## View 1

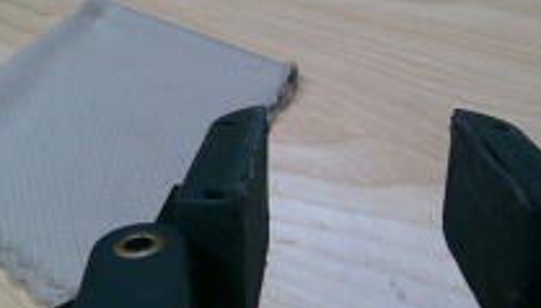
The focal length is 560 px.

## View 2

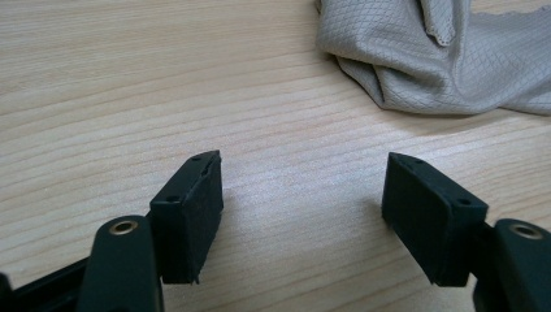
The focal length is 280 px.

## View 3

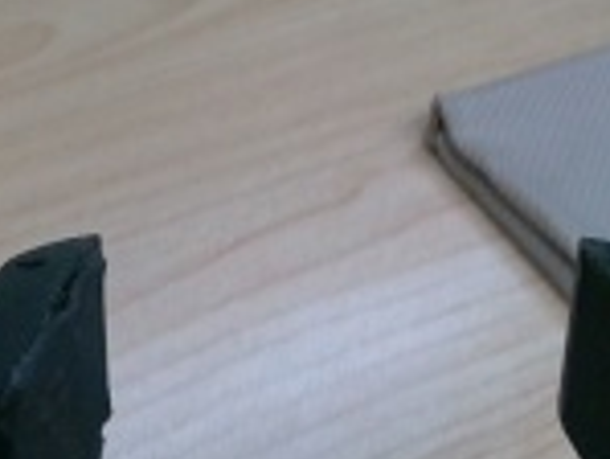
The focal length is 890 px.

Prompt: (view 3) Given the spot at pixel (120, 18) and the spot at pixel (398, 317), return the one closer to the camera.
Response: The spot at pixel (398, 317) is nearer.

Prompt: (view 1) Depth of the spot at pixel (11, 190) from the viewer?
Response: I'd say 22.4 cm.

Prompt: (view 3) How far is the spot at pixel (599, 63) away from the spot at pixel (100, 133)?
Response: It's about 16.2 cm.

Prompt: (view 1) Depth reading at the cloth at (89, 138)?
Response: 23.7 cm from the camera.

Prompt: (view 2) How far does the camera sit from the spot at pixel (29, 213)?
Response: Around 10.1 cm.

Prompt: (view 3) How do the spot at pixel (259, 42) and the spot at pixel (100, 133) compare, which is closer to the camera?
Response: The spot at pixel (100, 133) is closer.

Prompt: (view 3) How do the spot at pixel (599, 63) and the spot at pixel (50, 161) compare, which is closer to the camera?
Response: The spot at pixel (50, 161) sits closer.

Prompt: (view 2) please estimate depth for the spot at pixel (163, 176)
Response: Estimated at 11.0 cm.

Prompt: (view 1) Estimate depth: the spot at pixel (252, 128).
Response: The depth is 9.4 cm.

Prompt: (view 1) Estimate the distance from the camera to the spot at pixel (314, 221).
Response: Close to 19.6 cm.

